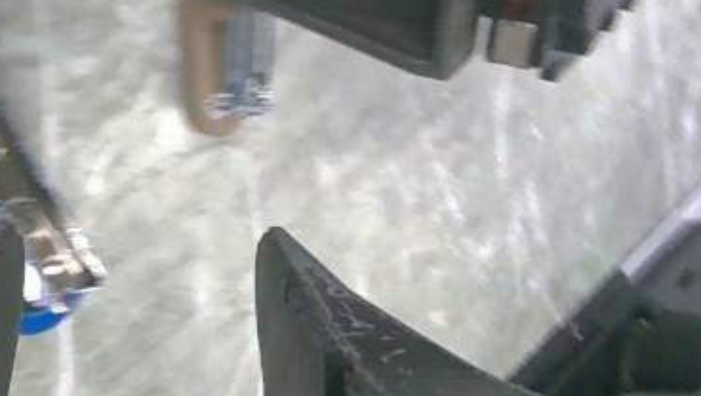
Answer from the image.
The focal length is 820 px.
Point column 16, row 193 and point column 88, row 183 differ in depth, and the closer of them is point column 16, row 193.
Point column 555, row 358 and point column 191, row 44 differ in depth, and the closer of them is point column 191, row 44.
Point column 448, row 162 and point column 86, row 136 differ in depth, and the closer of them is point column 86, row 136.
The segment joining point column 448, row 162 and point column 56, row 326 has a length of 187mm.
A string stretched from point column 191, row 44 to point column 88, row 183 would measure 54mm.
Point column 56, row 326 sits 240mm from the camera.
